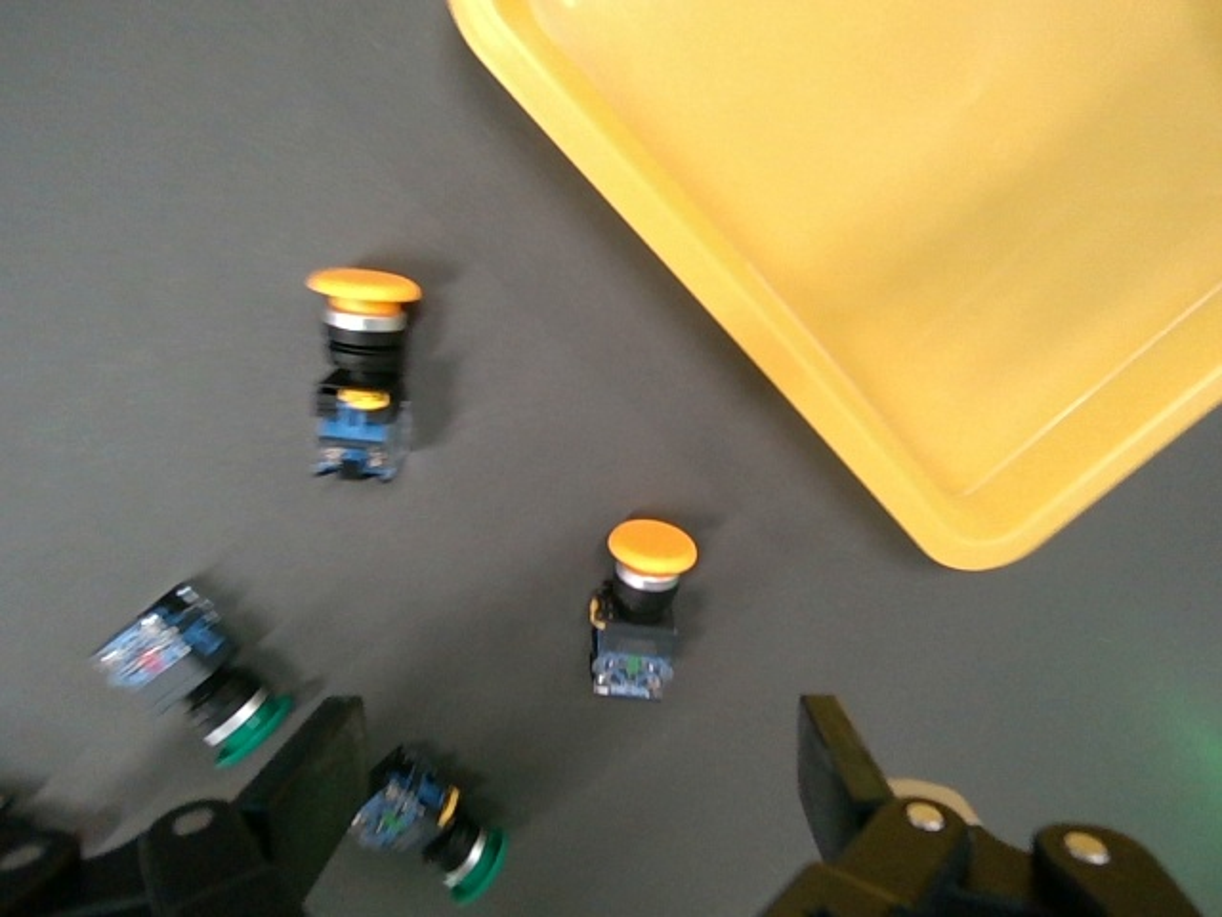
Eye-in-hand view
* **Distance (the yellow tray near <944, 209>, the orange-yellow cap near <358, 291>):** 0.233 metres
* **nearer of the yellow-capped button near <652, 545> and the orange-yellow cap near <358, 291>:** the orange-yellow cap
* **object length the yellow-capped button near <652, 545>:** 0.039 metres
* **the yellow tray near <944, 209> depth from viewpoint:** 0.299 metres
